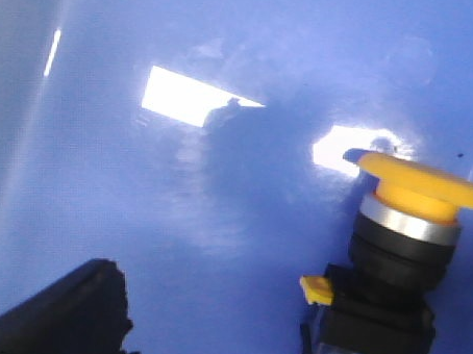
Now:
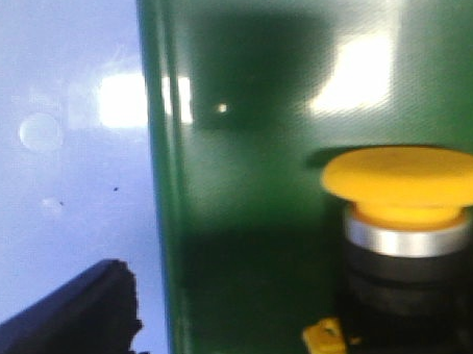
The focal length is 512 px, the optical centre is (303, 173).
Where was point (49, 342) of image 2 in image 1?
on the gripper
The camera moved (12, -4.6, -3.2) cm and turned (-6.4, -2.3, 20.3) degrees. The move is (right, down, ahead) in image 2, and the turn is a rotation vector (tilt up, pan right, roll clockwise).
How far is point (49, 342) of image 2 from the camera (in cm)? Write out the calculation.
In image 1: it moves with the camera, so can't triangulate
Depth ≈ 8.1 cm
